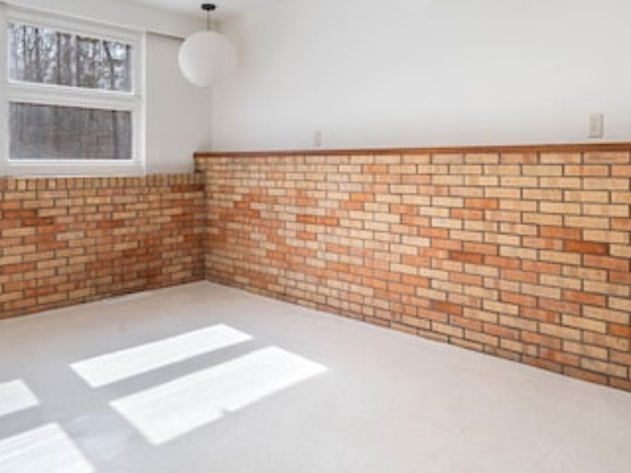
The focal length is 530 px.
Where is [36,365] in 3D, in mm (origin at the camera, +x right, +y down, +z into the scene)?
(-1660, 748, 3341)

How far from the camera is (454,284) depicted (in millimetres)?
3544

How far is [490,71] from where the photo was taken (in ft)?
11.3

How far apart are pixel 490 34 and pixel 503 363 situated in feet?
7.02

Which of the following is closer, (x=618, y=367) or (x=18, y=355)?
(x=618, y=367)

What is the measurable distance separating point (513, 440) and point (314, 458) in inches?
34.5

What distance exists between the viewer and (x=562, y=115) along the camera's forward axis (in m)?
3.14

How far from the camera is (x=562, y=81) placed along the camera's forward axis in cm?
312

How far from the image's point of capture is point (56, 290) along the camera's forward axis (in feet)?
15.0

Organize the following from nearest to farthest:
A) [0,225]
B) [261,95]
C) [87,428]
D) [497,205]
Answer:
[87,428]
[497,205]
[0,225]
[261,95]

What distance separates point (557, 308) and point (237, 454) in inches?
76.6

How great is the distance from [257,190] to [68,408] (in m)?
2.59

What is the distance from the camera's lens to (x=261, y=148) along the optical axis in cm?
510

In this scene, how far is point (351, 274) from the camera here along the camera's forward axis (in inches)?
165

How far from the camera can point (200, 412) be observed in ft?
8.91

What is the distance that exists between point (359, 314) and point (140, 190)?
7.90 feet

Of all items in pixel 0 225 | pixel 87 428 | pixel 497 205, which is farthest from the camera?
pixel 0 225

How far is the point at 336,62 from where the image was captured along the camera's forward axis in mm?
4372

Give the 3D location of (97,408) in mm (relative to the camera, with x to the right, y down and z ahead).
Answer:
(-1067, 831, 2772)

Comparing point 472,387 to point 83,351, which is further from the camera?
point 83,351

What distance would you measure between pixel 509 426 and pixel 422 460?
0.52m

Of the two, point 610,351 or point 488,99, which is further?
point 488,99

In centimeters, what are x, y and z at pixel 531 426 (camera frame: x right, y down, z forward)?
(100, 86, 252)
